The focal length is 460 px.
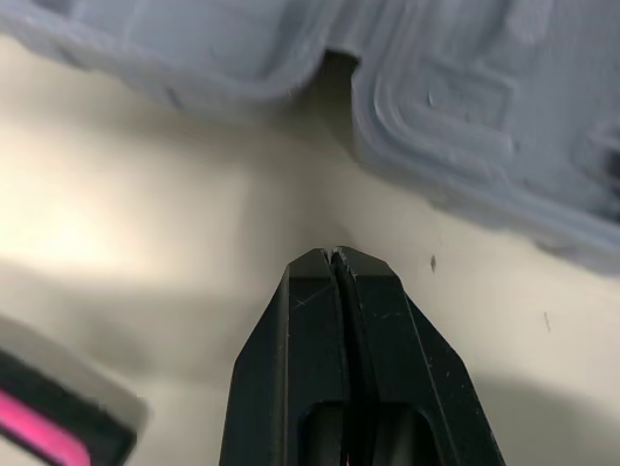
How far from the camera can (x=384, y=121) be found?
0.099 meters

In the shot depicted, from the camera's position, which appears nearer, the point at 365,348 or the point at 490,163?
the point at 365,348

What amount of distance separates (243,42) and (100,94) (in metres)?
0.033

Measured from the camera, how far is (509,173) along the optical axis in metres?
0.099

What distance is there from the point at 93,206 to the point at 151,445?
0.166ft

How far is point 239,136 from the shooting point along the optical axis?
0.100 m

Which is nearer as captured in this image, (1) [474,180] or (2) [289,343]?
(2) [289,343]

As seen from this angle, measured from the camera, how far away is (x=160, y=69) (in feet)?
0.316

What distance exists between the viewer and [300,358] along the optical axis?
6.2 cm

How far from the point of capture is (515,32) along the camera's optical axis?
0.331 ft

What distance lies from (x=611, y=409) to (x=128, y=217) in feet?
0.361

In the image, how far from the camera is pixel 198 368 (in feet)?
0.304

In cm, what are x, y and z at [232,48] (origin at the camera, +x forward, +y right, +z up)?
(9.8, -1.7, 4.0)

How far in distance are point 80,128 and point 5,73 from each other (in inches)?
0.82

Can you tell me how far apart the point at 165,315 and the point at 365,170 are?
0.174 ft

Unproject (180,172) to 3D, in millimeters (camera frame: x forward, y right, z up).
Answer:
(99, -28, 13)

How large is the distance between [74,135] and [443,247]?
84mm

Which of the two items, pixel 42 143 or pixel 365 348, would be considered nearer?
pixel 365 348

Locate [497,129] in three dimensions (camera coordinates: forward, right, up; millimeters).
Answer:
(99, 39, 22)

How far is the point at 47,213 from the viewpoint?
0.095 m

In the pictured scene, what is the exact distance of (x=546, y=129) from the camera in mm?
99
